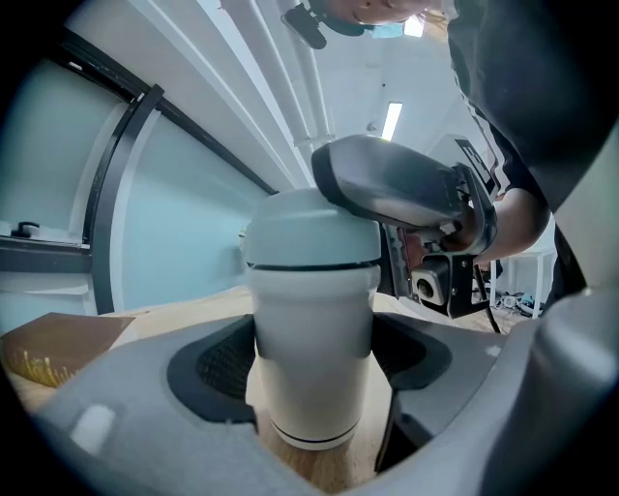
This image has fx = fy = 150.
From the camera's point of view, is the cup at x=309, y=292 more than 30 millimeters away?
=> yes
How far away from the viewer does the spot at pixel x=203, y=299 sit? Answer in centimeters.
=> Approximately 47.4 centimeters.
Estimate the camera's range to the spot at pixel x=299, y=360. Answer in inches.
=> It's roughly 2.4 inches from the lens.
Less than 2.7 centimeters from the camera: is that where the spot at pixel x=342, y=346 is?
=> no
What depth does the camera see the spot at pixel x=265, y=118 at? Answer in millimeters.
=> Its depth is about 959 millimeters.
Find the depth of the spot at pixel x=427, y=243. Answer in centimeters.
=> Roughly 11.6 centimeters from the viewpoint.
